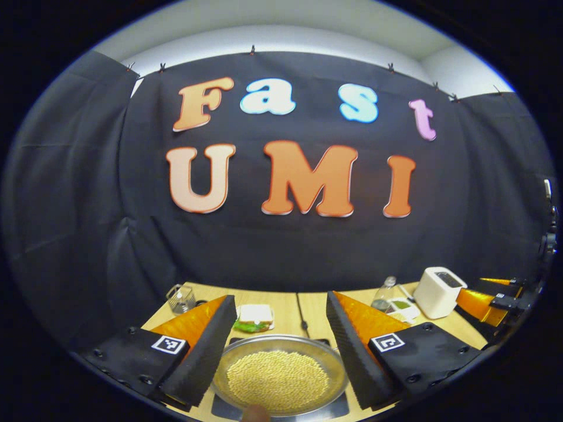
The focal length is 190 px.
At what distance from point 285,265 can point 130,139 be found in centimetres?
93.8

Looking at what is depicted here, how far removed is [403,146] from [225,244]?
801 mm

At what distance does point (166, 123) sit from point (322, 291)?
1.048 m

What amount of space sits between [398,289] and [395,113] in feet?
2.559

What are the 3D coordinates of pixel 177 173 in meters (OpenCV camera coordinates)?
(-0.382, -0.158, 0.607)

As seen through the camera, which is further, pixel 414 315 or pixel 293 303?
pixel 293 303

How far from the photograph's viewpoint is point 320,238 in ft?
2.173

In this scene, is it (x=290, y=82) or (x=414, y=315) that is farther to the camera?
(x=290, y=82)

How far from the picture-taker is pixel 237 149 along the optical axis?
0.583 meters

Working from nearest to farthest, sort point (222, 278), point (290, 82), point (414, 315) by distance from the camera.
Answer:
point (414, 315) < point (290, 82) < point (222, 278)

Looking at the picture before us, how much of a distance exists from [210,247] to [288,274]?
330 mm

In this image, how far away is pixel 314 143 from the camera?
574 mm

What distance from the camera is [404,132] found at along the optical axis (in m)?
0.541

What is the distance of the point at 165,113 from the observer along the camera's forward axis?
1.879 ft

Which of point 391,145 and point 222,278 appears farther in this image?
point 222,278

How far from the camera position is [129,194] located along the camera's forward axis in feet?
2.059

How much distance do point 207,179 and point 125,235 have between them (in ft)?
1.681

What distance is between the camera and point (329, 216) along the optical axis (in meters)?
0.637

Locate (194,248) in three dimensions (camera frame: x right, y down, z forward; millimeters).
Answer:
(-347, 169, 680)

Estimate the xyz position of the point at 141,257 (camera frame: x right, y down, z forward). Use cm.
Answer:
(-66.3, 25.2, 68.5)

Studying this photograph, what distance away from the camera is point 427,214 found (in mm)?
615

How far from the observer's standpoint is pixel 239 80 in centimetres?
54.6

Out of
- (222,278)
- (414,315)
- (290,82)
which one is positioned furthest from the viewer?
(222,278)
